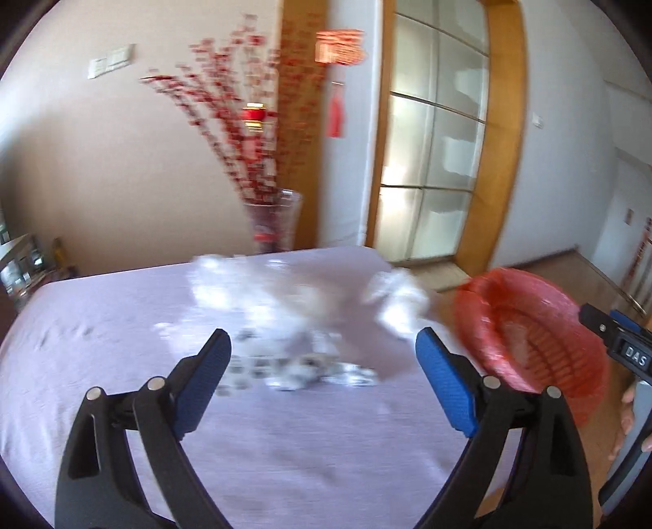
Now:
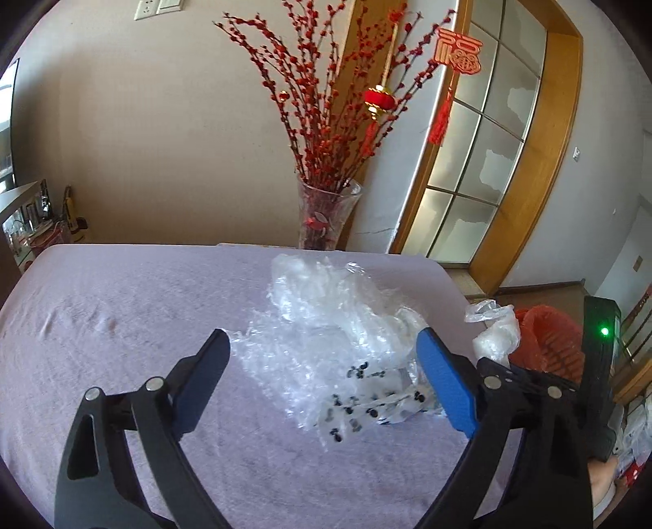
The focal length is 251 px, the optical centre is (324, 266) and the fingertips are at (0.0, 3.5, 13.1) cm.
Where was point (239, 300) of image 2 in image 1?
[181, 302]
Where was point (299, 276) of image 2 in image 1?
[212, 272]
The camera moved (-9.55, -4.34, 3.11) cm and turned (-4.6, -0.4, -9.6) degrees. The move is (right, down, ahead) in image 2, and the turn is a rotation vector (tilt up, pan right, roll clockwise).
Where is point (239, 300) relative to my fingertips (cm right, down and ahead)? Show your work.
Same point in image 1: (181, 302)
Lens distortion: too large to triangulate
Depth by eye ≈ 24.6 cm
Right of the camera ≈ -8.7 cm
Down from the camera ≈ 3.5 cm
Offset = (right, down, depth) - fingertips = (-8.7, 3.5, 24.6) - (0.0, 3.5, 13.1) = (-8.7, 0.0, 11.5) cm
Would closing now pinch that exact spot? no
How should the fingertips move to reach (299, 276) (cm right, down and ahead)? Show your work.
Same point in image 1: (212, 272)
Lens distortion: too large to triangulate
Depth by eye ≈ 20.9 cm
Right of the camera = (x - centre x) · depth / focal length = (299 - 324) · 20.9 / 251 = -2.1 cm
Down from the camera = (y - centre y) · depth / focal length = (276 - 266) · 20.9 / 251 = 0.8 cm
Offset = (right, down, depth) - fingertips = (-2.1, 0.8, 20.9) - (0.0, 3.5, 13.1) = (-2.1, -2.7, 7.8) cm
Would closing now pinch that exact spot? no
